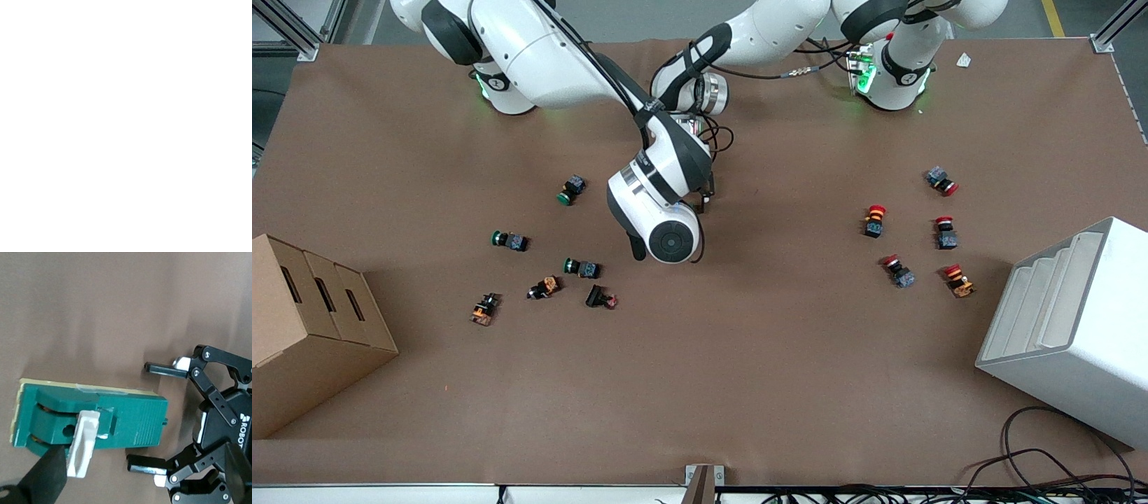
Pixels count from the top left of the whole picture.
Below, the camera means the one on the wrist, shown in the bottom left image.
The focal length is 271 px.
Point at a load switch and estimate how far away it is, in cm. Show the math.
Position in the image: (93, 423)
Endpoints: (74, 477), (91, 410)
Span in the image = √((91 - 74)² + (477 - 410)²) = 69 px
True span ≈ 4.3 cm
Distance = focal length × true span / span in the image = 271 × 4.3 / 69 = 16.9 cm
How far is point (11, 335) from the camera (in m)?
0.196
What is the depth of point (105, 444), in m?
0.217
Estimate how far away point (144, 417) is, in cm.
23.3
